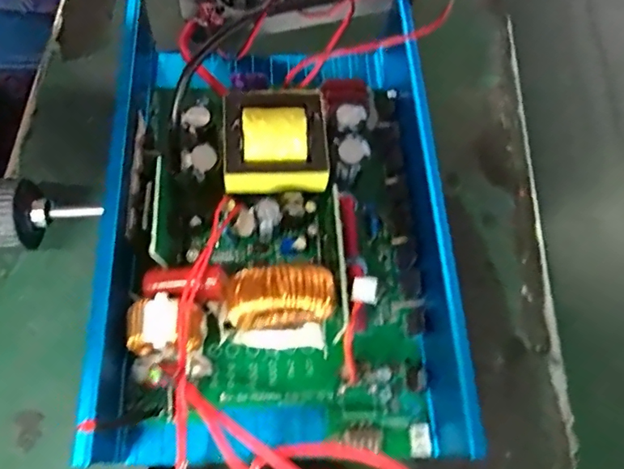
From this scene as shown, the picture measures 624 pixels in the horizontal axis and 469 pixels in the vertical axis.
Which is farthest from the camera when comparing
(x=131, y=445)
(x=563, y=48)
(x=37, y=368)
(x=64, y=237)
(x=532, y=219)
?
(x=563, y=48)

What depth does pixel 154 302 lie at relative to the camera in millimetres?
188

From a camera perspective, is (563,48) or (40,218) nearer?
(40,218)

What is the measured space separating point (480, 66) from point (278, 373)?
0.748ft

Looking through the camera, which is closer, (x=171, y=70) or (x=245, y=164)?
(x=245, y=164)

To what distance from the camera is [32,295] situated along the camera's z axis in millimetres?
233

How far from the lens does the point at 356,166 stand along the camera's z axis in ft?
0.752

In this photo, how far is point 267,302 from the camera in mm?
181

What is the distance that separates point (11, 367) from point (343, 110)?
7.60 inches

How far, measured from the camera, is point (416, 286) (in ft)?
0.710

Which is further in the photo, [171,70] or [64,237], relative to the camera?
[171,70]

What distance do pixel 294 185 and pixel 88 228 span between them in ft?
0.348

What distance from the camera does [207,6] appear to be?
278mm

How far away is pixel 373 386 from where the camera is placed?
0.213 m

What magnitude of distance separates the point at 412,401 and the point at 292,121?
0.426 ft

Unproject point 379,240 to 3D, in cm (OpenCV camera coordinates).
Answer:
(3.1, 0.3, 23.9)

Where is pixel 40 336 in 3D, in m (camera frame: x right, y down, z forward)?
(-0.127, 0.048, 0.225)

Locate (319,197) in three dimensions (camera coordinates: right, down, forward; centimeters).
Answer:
(0.3, -1.7, 23.8)

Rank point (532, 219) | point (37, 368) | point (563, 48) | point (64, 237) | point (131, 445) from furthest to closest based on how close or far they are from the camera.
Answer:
point (563, 48), point (532, 219), point (64, 237), point (37, 368), point (131, 445)

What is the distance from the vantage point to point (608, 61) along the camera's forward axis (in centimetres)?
98.9

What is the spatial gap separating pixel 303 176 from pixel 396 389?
0.099 meters

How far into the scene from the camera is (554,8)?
3.180ft

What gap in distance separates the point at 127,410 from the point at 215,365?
0.040 m
